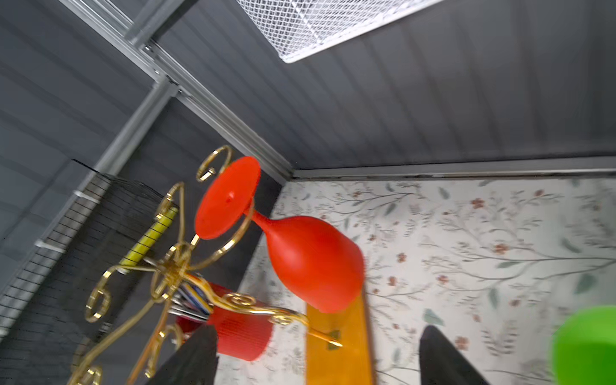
How far into the scene is the spot at (302, 318), counting from the camera? Measure in centimeters. Just the number. -> 38.9
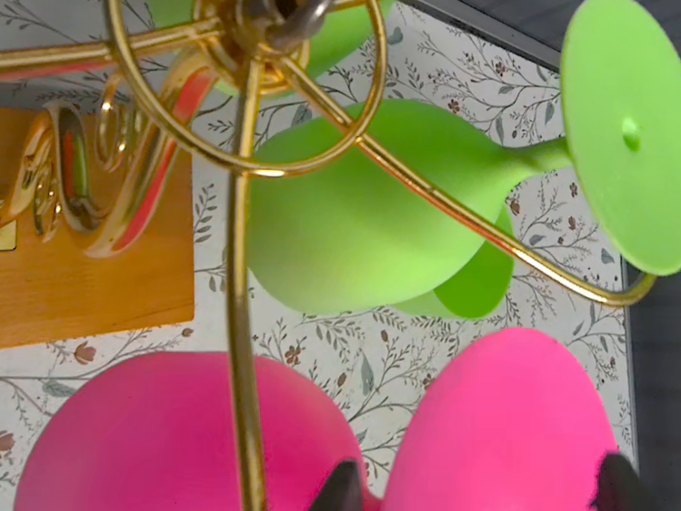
How far into the scene is the spot at (626, 37), counting from the camera? Measure in centimeters. Just the number. -> 15.8
